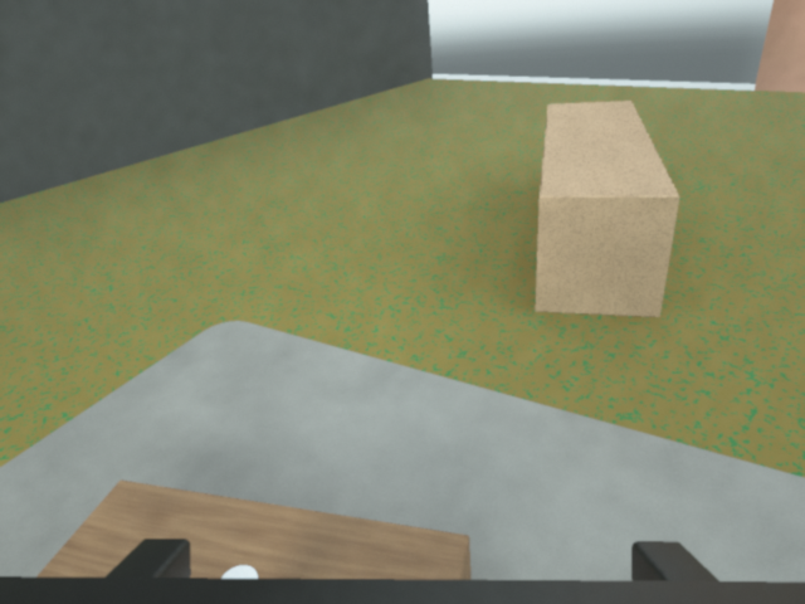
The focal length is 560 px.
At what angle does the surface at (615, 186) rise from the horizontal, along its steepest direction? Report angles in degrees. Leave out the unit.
0

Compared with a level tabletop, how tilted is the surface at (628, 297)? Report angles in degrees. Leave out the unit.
90

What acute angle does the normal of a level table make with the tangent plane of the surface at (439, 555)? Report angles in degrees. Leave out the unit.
90

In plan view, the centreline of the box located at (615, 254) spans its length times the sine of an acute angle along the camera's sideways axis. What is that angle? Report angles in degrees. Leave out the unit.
17

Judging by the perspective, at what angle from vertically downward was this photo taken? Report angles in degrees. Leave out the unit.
60

